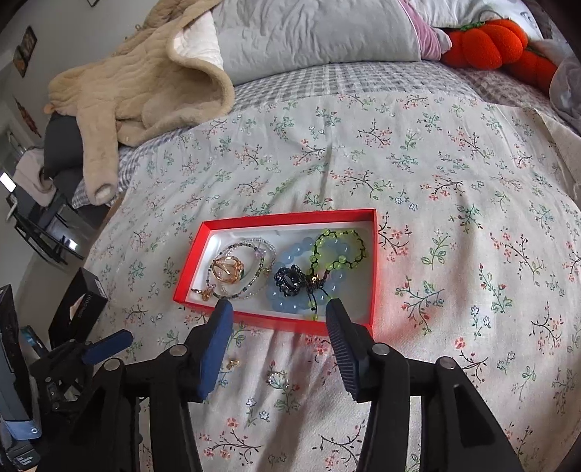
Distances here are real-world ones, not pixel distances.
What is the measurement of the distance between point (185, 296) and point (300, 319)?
12.2 centimetres

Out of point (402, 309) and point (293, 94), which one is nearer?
point (402, 309)

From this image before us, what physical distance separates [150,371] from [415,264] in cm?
21.5

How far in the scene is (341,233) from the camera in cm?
18.6

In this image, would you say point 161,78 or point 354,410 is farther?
point 161,78

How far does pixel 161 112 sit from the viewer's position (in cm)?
65.8

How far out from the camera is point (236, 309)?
7.49 inches

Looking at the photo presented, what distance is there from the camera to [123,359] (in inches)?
8.81

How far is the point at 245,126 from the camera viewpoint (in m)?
0.42

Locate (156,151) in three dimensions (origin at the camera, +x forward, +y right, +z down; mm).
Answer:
(527, -357, -233)

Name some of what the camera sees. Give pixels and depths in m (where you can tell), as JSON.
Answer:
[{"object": "beige fleece garment", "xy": [143, 83], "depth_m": 0.649}, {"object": "grey pillow", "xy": [311, 29]}]

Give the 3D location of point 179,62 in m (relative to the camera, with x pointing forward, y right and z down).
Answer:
(0.463, -0.301, -0.489)

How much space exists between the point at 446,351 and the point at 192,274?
9.75 inches

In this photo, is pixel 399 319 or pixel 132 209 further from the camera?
pixel 132 209

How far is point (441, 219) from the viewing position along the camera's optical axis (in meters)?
0.21

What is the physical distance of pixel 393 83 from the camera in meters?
0.35

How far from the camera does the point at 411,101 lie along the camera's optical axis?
1.012 ft

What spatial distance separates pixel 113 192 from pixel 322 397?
88.5 centimetres
